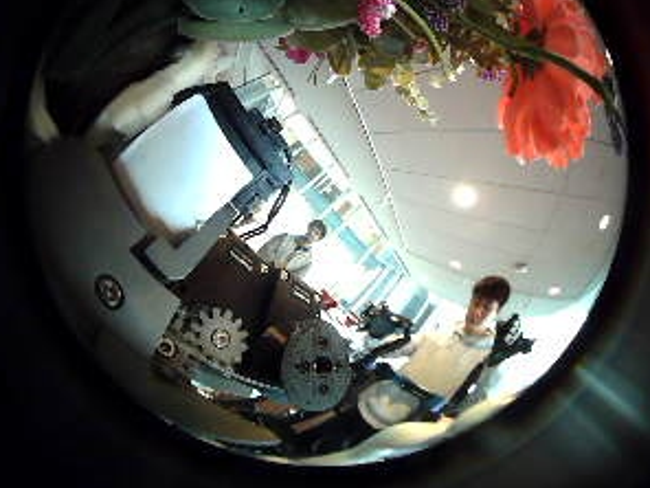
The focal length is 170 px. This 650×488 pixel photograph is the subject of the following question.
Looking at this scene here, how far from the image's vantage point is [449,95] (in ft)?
2.445

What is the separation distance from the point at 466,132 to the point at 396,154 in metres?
0.927

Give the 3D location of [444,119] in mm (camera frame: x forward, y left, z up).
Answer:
(959, -1091, 937)

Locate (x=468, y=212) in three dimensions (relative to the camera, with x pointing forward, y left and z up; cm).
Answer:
(164.7, -172.8, 18.0)

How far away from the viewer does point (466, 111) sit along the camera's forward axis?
2.488ft

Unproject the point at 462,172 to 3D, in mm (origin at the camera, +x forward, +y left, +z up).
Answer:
(1293, -1415, 553)

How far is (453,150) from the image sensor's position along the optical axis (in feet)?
3.816

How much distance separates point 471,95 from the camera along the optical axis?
0.625m

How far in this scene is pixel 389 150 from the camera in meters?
1.759

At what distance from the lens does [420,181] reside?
6.016ft

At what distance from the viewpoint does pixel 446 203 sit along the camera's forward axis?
1798 millimetres

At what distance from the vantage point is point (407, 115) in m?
1.172

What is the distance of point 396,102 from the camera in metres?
1.114

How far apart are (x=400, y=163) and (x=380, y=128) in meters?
0.530
